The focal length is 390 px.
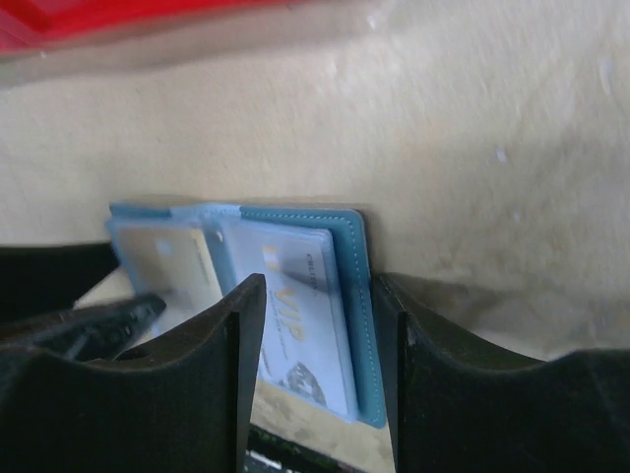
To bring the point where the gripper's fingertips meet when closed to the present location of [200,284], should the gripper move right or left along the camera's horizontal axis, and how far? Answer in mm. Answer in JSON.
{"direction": "left", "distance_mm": 58}

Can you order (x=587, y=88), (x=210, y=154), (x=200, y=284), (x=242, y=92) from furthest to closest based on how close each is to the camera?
(x=200, y=284) → (x=210, y=154) → (x=242, y=92) → (x=587, y=88)

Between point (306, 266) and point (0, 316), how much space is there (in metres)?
0.17

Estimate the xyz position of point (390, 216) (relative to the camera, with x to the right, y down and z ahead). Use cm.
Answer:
(2.4, -0.9, 13.6)

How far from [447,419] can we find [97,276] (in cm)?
21.9

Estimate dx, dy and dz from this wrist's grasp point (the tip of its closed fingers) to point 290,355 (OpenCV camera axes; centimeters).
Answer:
(-1.3, 3.6, 2.7)

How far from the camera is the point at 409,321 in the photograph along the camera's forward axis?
0.10 meters

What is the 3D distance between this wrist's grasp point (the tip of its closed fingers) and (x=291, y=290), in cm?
1.4

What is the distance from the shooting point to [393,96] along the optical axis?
0.387 ft

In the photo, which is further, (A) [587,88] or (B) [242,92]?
(B) [242,92]

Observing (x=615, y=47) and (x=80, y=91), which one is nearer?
(x=615, y=47)

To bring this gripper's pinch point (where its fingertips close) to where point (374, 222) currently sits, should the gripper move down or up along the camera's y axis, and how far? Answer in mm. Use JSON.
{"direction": "up", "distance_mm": 23}

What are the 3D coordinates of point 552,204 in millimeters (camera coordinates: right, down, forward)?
(66, -11, 109)

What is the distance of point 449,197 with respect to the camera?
0.403ft

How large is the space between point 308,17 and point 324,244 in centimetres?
7.4

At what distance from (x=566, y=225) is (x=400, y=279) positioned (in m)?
0.06

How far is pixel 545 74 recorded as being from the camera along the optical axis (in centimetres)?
9.7

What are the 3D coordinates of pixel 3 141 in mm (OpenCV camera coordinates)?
(-211, -66, 253)

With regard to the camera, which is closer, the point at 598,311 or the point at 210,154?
the point at 598,311

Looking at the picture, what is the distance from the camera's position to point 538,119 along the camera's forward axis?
10.2 cm

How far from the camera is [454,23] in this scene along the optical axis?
102mm

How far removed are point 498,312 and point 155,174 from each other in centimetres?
16.5

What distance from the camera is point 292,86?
5.24 inches

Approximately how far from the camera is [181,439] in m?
0.07

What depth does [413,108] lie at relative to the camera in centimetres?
11.7

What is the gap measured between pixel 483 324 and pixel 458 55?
0.290 feet

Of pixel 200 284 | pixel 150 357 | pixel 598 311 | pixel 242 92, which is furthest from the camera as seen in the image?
pixel 200 284
